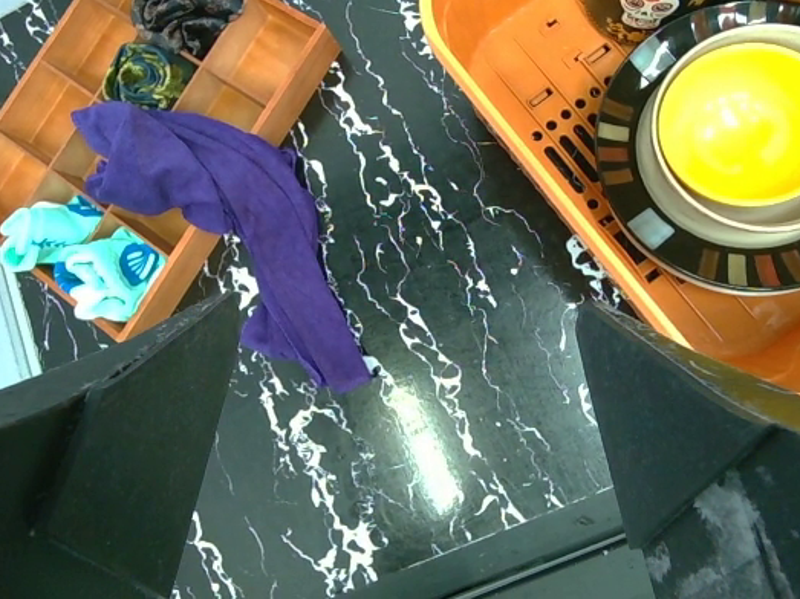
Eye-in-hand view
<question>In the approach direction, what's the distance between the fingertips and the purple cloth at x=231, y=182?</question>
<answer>Approx. 30.0 cm</answer>
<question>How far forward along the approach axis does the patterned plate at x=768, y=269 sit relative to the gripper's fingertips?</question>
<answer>Approx. 17.6 cm</answer>
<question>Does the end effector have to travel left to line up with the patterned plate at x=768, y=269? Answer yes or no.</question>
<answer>No</answer>
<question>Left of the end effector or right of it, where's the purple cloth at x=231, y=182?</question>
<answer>Left</answer>
